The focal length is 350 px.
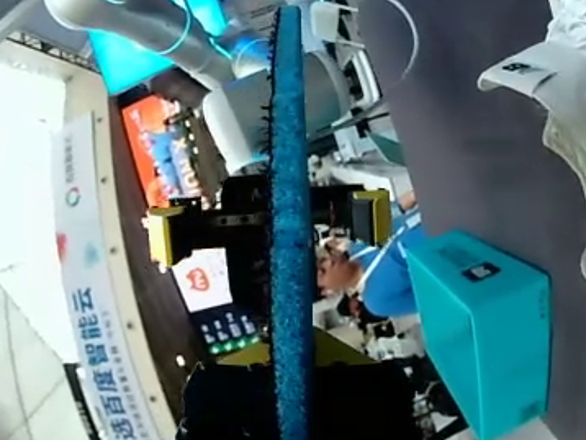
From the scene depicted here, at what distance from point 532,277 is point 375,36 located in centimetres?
72.6

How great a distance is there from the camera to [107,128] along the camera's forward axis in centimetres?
545.7

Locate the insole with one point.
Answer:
[292, 203]

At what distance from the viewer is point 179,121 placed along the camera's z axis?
6443 mm

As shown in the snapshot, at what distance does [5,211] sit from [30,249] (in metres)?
0.784

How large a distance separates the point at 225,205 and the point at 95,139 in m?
6.438

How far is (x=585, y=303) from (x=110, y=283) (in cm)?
618.4

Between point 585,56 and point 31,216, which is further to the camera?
point 31,216

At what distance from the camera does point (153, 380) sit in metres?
5.290

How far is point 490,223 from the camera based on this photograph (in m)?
0.565

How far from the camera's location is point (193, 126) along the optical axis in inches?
257.56

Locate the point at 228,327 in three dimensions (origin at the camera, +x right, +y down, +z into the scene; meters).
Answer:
(-1.420, 2.382, 7.276)

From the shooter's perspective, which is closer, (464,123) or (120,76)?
(464,123)

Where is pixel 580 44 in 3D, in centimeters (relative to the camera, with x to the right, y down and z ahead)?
(18.0, -10.6, 13.9)

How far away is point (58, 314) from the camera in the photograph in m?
4.859

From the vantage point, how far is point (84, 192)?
5.260 metres

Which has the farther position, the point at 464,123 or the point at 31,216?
the point at 31,216

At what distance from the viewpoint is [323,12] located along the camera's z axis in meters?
1.580
